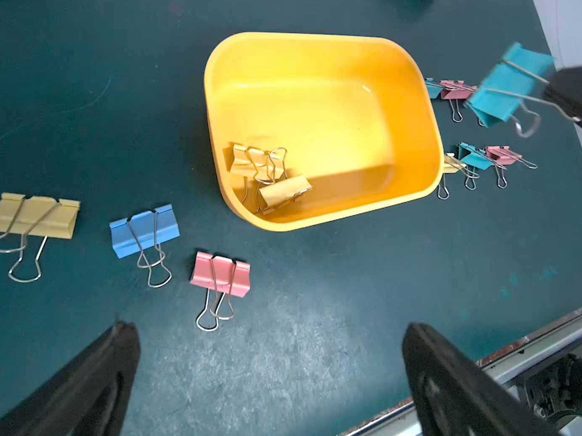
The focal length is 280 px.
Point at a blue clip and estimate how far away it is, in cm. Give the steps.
Location: (139, 225)
Edges: (138, 214), (149, 247)
Size in pixels = sqrt((149 - 138)^2 + (247 - 214)^2) = 35 px
True size ≈ 2.9 cm
Distance from the camera = focal length * true size / size in pixels = 280 * 2.9 / 35 = 23.2 cm
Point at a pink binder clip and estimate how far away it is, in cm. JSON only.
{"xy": [221, 274], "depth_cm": 25.0}
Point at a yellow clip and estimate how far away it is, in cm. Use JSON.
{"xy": [55, 226], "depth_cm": 21.1}
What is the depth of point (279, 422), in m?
0.256
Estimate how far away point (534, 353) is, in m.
0.375
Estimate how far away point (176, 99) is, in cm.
27.6
